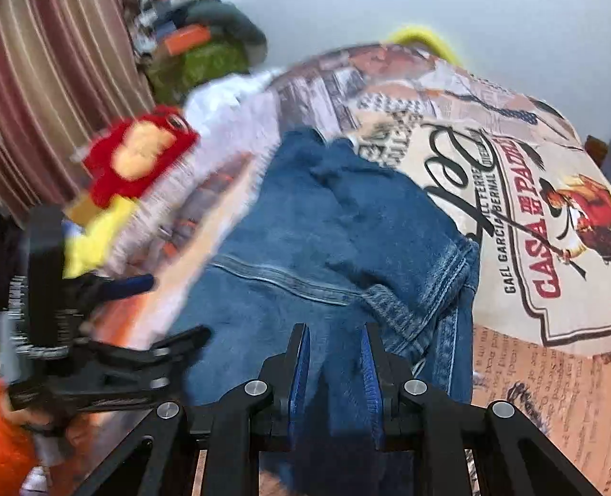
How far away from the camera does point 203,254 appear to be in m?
0.40

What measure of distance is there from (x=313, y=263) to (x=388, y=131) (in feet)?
0.89

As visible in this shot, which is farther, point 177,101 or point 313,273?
point 177,101

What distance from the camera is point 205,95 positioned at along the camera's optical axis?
0.81m

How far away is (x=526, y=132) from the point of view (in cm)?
38.8

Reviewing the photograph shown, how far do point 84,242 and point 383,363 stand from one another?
0.52 m

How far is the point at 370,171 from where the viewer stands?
0.23 metres

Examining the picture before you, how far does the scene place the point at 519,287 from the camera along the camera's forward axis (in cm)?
23.1

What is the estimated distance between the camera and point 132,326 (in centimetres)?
34.6

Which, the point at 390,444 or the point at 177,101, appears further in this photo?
the point at 177,101

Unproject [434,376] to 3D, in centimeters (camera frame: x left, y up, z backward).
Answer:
(-7.4, -7.5, -14.7)

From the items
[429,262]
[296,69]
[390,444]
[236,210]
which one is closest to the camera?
[390,444]

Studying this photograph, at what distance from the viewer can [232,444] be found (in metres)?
0.06

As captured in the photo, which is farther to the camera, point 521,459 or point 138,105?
point 138,105

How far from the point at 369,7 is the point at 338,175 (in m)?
1.33

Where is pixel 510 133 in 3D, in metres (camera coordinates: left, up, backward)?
(-0.342, 0.201, -0.383)

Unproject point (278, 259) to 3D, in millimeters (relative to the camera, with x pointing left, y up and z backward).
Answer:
(21, -9, -226)

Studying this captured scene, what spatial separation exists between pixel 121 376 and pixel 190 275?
25.2 cm

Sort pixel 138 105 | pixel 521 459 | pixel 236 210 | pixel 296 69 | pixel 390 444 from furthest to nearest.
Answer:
pixel 138 105 > pixel 296 69 > pixel 236 210 > pixel 390 444 > pixel 521 459

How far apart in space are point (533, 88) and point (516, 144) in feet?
3.42

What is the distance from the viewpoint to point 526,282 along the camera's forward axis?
9.17 inches

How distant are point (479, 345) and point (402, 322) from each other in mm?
121

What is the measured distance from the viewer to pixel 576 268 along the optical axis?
22.5cm
